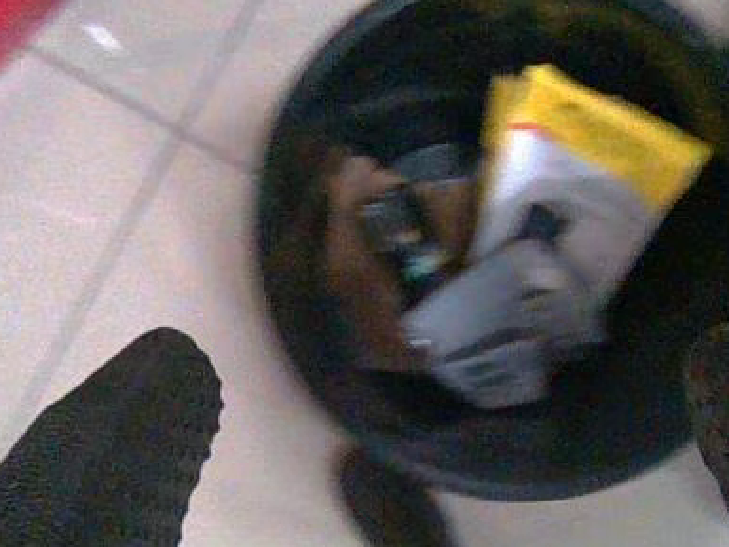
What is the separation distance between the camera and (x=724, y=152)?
433 mm

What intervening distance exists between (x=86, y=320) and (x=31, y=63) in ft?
0.656

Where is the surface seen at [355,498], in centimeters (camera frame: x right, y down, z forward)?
(-0.6, 17.4, 58.7)

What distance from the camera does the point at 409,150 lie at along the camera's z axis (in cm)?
55.6

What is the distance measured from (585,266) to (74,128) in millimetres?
397

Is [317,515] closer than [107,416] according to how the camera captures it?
No

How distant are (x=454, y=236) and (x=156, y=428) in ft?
1.523

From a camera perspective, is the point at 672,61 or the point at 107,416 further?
the point at 672,61

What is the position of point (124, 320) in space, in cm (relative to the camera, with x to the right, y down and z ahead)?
(-18.6, 3.7, 60.7)

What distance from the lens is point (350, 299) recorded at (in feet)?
1.759

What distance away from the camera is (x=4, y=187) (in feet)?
1.992

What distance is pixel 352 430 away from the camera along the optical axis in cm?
39.1

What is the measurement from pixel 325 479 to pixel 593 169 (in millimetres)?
306

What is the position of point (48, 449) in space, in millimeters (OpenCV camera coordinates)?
(-29, 16, 72)

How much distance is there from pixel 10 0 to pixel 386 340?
38.7 centimetres

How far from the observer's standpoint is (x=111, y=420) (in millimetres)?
76

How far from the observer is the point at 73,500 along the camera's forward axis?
65 millimetres

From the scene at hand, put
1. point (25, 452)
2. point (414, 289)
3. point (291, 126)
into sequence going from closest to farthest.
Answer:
point (25, 452) → point (291, 126) → point (414, 289)

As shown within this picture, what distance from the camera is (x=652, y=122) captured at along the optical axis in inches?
17.61

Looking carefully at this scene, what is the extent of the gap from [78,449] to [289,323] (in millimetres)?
347

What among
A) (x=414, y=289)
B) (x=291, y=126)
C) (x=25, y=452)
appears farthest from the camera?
(x=414, y=289)

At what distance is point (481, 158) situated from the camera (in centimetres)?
55.4

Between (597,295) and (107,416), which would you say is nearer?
(107,416)
